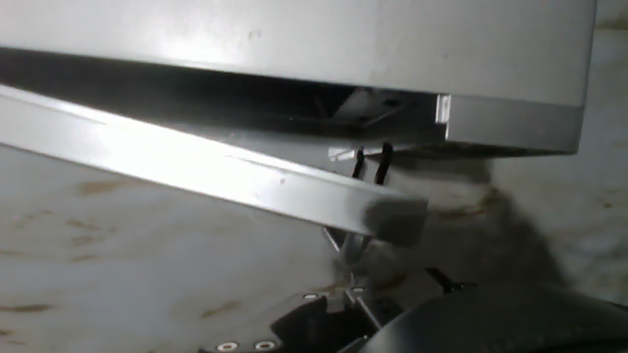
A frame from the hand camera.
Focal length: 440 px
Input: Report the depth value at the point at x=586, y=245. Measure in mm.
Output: 537
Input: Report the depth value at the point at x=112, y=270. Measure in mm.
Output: 486
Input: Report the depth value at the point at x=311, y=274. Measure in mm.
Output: 507
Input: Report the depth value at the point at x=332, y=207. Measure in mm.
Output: 235
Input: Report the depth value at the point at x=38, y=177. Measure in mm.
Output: 477
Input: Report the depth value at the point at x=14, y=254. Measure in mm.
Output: 476
